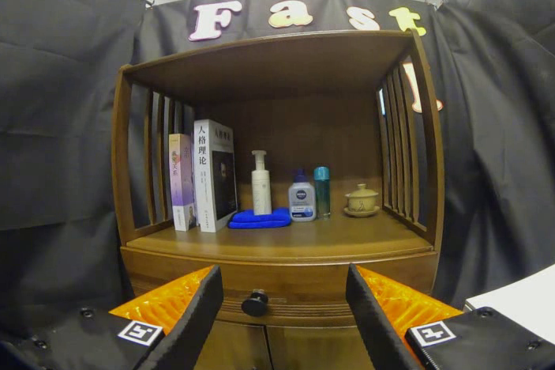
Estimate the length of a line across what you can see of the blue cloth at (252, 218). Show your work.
True size ≈ 13.3 cm
Opposite edges: (230, 220), (290, 216)
Apparent size = √((290 − 230)² + (220 − 216)²) = 60 px
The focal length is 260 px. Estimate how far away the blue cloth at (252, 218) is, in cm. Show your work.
Depth = focal length × true size ÷ apparent size = 260 × 13.3 ÷ 60 = 57.6 cm
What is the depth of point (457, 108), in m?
1.043
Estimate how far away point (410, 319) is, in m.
0.079
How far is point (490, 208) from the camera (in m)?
0.824
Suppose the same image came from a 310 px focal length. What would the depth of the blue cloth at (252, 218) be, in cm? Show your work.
Depth = focal length × true size ÷ apparent size = 310 × 13.3 ÷ 60 = 68.7 cm
